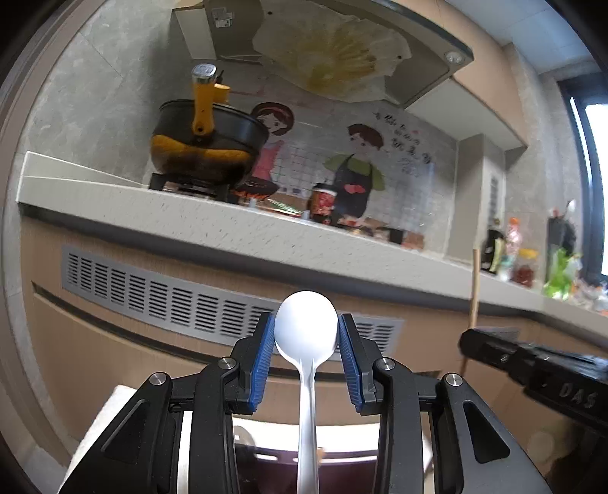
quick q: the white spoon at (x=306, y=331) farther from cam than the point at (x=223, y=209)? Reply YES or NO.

NO.

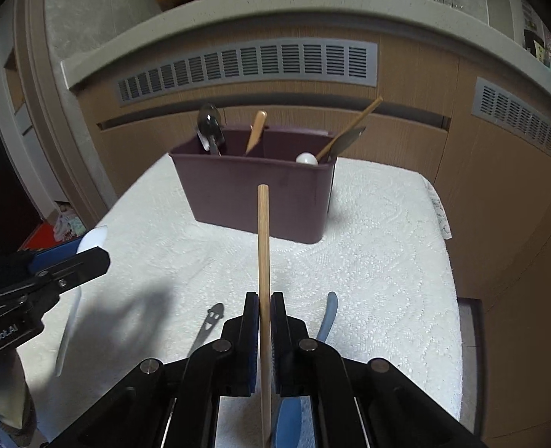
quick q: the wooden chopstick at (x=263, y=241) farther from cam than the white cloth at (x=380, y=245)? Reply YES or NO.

NO.

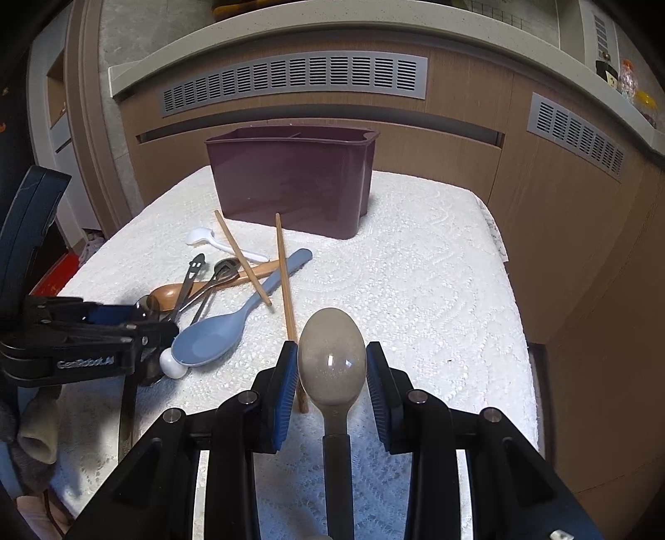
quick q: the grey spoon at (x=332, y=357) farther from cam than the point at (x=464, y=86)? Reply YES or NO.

NO.

